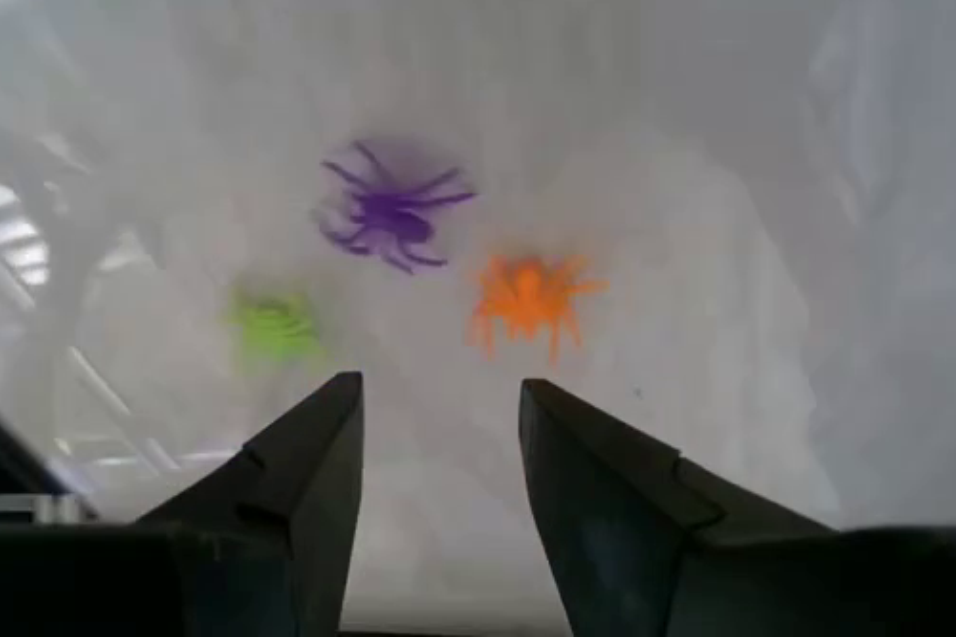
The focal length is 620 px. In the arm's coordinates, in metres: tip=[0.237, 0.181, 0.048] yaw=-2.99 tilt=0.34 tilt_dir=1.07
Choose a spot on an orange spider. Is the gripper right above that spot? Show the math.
Orange spider: at (528, 297)
Going straight down, the gripper lands at: (481, 247)
Gap right in the picture: about 0.013 m
Gap up in the picture: about -0.014 m
Picture right, in the arm's axes = (cos(yaw), sin(yaw)) = (cos(-2.99), sin(-2.99)) = (-0.989, -0.151)
Picture up, in the arm's axes = (-sin(yaw), cos(yaw)) = (0.151, -0.989)
Move = gap right * picture right + gap up * picture up = 0.013 * (-0.989, -0.151) + (-0.014) * (0.151, -0.989) = (-0.015, 0.012) m
Goal = tip + move = (0.237, 0.181) + (-0.015, 0.012) = (0.222, 0.193) m
Length of the move = sqrt((-0.015)^2 + 0.012^2) = 0.019 m
Lined up (within 0.02 m)? 0.019 < 0.02, so yes
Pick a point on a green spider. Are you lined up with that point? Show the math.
Green spider: at (270, 322)
Going straight down, the gripper lands at: (481, 247)
Gap right in the picture: about -0.058 m
Gap up in the picture: about -0.034 m
Picture right, in the arm's axes = (cos(yaw), sin(yaw)) = (cos(-2.99), sin(-2.99)) = (-0.989, -0.151)
Picture up, in the arm's axes = (-sin(yaw), cos(yaw)) = (0.151, -0.989)
Move = gap right * picture right + gap up * picture up = -0.058 * (-0.989, -0.151) + (-0.034) * (0.151, -0.989) = (0.052, 0.042) m
Goal = tip + move = (0.237, 0.181) + (0.052, 0.042) = (0.289, 0.223) m
Length of the move = sqrt(0.052^2 + 0.042^2) = 0.067 m
Lined up (within 0.02 m)? 0.067 >= 0.02, so no
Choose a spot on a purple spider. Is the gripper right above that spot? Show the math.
Purple spider: at (391, 205)
Going straight down, the gripper lands at: (481, 247)
Gap right in the picture: about -0.022 m
Gap up in the picture: about 0.008 m
Picture right, in the arm's axes = (cos(yaw), sin(yaw)) = (cos(-2.99), sin(-2.99)) = (-0.989, -0.151)
Picture up, in the arm's axes = (-sin(yaw), cos(yaw)) = (0.151, -0.989)
Move = gap right * picture right + gap up * picture up = -0.022 * (-0.989, -0.151) + 0.008 * (0.151, -0.989) = (0.023, -0.005) m
Goal = tip + move = (0.237, 0.181) + (0.023, -0.005) = (0.260, 0.176) m
Length of the move = sqrt(0.023^2 + (-0.005)^2) = 0.024 m
Lined up (within 0.02 m)? 0.024 >= 0.02, so no
